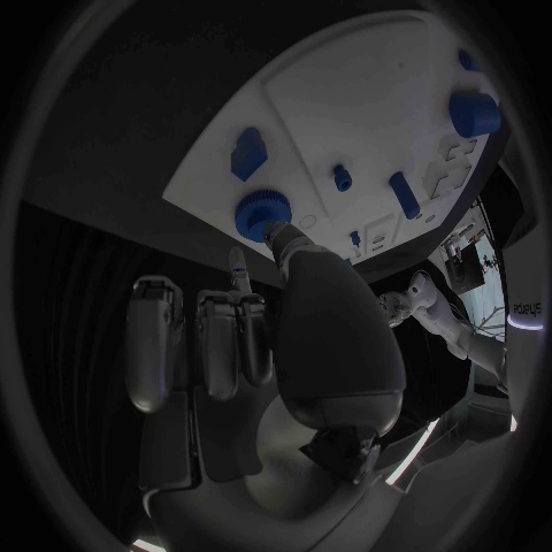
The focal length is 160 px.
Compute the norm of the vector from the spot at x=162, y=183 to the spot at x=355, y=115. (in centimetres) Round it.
16 cm.
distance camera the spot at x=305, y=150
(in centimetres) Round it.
10 cm.
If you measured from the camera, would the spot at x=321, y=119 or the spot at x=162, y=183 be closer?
The spot at x=321, y=119.
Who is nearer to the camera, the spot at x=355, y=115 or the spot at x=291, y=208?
The spot at x=355, y=115.
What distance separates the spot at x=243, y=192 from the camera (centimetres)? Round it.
14 cm.
